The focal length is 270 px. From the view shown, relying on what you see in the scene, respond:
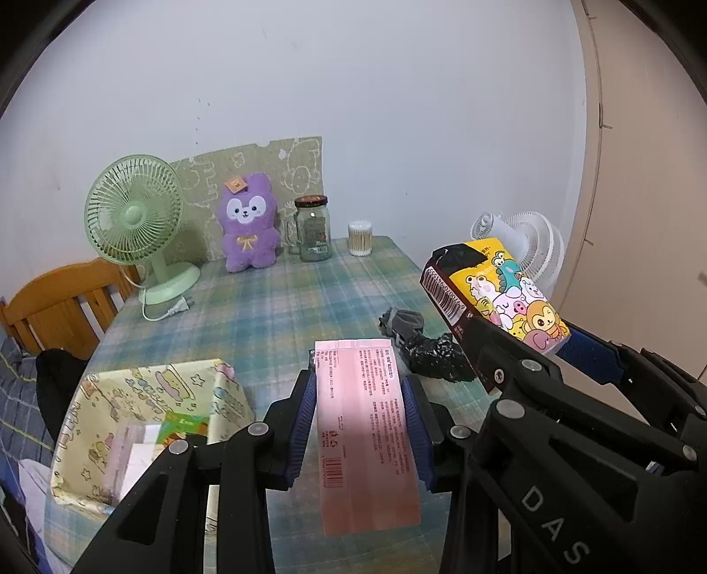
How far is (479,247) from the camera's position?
132 millimetres

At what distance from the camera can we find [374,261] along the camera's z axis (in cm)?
59.8

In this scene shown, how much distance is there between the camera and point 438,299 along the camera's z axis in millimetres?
134

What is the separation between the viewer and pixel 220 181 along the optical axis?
54.3 centimetres

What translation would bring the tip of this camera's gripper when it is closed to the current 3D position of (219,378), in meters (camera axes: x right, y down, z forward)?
(-0.117, 0.024, 0.076)

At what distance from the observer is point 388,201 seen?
27.22 inches

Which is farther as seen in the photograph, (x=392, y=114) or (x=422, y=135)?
(x=422, y=135)

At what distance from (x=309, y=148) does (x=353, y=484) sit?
0.664m

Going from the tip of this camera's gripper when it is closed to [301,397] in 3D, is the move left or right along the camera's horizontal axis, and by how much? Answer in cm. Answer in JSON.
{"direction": "left", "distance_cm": 2.0}

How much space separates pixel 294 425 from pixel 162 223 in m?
0.515

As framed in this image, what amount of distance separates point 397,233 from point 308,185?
0.940 feet

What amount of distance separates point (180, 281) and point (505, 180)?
3.236ft

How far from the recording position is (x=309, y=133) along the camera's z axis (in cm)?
54.1

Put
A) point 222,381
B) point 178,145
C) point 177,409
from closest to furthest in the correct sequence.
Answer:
point 222,381 < point 177,409 < point 178,145

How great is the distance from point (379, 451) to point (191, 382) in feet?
0.684

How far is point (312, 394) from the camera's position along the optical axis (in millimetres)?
111

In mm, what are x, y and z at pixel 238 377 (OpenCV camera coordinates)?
(-157, 91, 331)

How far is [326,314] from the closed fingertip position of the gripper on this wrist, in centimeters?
31.6

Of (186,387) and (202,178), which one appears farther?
(202,178)

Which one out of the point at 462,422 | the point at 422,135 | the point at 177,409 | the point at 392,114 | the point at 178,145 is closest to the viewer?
the point at 177,409

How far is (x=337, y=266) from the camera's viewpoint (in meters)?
0.583

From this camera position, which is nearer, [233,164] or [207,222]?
[233,164]

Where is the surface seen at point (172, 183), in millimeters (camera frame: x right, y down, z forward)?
(-345, -237, 386)

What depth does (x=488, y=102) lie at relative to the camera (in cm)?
56.5

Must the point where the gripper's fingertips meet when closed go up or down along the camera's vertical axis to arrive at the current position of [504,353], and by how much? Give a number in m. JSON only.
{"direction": "up", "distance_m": 0.018}

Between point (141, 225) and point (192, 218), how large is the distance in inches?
8.65

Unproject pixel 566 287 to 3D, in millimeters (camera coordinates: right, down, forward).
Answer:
(961, -101, 970)
